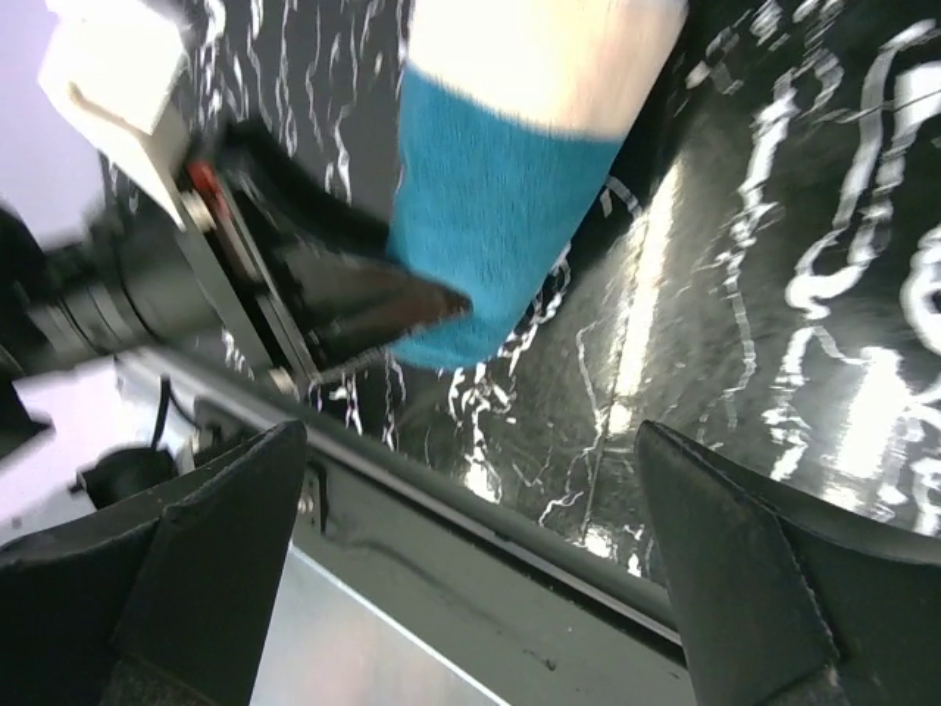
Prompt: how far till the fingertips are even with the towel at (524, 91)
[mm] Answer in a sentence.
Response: In the gripper's forward direction, the gap from the tips to the towel at (524, 91) measures 111 mm.

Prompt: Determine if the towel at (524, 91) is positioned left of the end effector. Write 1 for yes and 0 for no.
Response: 0

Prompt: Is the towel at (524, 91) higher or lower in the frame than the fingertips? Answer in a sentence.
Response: In the frame, the towel at (524, 91) appears higher than the fingertips.

